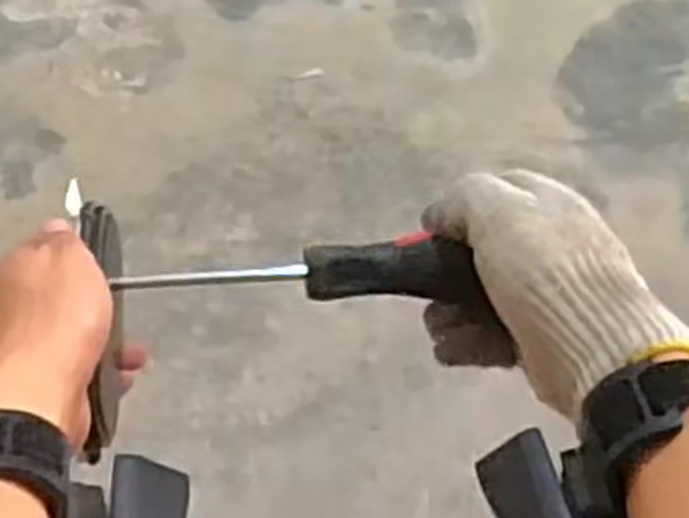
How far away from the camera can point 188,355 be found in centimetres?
117.3

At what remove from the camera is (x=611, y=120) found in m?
1.40

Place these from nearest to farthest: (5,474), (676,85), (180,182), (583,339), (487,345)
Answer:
(5,474)
(583,339)
(487,345)
(180,182)
(676,85)

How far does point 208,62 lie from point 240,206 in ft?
0.92

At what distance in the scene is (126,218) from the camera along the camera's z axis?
126.9 centimetres

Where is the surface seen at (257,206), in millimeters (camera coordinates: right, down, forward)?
(-107, -64, 1291)

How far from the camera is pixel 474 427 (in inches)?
42.79

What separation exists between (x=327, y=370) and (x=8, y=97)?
1.962ft

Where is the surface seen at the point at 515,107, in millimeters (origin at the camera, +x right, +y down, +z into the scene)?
(229, -205, 1424)

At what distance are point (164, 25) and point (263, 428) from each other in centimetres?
66.4

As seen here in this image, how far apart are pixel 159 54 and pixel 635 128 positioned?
663 millimetres

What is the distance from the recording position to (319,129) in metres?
1.39

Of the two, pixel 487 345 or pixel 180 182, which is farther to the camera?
pixel 180 182

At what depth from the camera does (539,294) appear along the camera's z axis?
1.381 feet

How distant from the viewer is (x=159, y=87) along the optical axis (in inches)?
56.25

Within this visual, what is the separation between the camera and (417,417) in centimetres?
110.4

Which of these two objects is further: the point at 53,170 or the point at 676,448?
the point at 53,170

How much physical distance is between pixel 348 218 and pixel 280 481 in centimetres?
34.1

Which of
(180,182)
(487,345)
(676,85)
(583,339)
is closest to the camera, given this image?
(583,339)

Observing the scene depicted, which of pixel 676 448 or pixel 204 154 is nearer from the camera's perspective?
pixel 676 448

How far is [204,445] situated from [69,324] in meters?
0.70

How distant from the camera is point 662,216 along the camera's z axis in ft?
4.41

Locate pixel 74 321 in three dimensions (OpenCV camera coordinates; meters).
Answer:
(-0.108, 0.025, 0.425)
